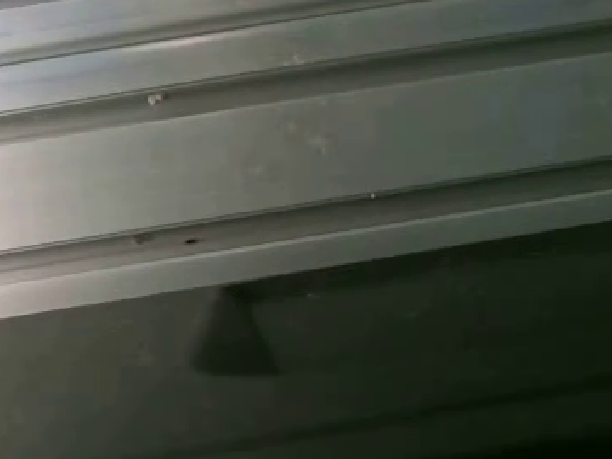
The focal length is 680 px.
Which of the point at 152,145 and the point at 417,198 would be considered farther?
the point at 417,198

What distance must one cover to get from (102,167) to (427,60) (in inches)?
4.08

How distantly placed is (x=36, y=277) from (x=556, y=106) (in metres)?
0.168

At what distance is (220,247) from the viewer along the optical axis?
0.209 m

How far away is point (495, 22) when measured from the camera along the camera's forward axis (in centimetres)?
20.8

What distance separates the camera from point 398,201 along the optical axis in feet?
0.720

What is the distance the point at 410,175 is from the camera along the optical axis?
210 mm

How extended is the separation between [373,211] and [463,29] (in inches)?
2.41

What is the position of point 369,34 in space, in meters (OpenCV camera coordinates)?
(0.019, -0.058, 0.204)

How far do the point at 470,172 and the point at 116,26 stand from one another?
11.5 cm

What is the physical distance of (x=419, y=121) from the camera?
21.0cm

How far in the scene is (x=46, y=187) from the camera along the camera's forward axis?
197 mm

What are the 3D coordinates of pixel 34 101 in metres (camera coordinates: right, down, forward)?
(-0.081, -0.038, 0.194)

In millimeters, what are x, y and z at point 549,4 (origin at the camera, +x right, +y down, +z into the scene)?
(73, -68, 210)

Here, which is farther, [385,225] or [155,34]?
[385,225]

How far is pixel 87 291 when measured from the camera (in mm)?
204

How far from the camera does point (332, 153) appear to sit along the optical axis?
0.678 ft

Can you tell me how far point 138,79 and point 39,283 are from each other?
7.0 centimetres

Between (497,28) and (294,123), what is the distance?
0.067 m

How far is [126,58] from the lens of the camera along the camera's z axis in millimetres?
196
